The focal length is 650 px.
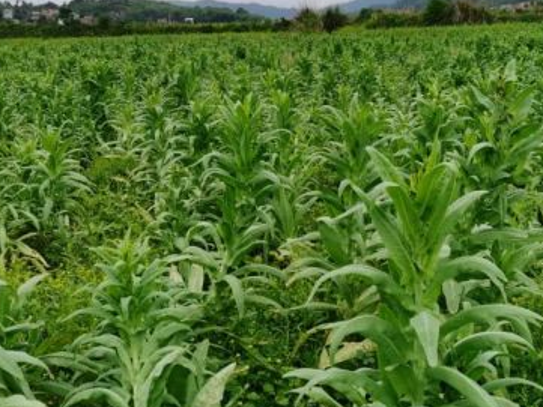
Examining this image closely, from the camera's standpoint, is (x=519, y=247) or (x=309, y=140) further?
(x=309, y=140)

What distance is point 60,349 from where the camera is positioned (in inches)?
141

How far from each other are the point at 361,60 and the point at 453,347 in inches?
506

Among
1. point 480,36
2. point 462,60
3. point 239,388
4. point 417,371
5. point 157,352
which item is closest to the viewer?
point 417,371

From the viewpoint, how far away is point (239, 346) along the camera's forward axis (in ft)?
12.6

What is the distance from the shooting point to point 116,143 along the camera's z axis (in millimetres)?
8648

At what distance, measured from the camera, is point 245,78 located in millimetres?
9570

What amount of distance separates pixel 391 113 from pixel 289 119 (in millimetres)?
2525

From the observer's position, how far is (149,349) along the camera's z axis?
2838mm

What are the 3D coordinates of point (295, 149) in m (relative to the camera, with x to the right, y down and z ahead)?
(0.23, -0.52, 6.16)

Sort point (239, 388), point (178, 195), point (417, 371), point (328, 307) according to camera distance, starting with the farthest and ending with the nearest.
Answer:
point (178, 195), point (328, 307), point (239, 388), point (417, 371)

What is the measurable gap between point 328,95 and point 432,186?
9.82 meters

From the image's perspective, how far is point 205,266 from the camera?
14.3 feet

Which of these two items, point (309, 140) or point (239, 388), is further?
point (309, 140)

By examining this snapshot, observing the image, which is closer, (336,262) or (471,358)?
(471,358)

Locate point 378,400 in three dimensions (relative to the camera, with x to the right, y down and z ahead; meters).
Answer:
(0.36, 0.66, 2.26)

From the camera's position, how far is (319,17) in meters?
39.6

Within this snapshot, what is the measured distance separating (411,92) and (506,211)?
8504 millimetres

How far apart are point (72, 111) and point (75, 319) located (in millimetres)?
6302

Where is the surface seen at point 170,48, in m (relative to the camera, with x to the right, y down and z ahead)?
(-3.45, -5.30, 21.73)

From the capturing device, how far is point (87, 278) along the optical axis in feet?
15.7

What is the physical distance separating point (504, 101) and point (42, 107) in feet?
28.3

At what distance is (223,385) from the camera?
2.92 meters
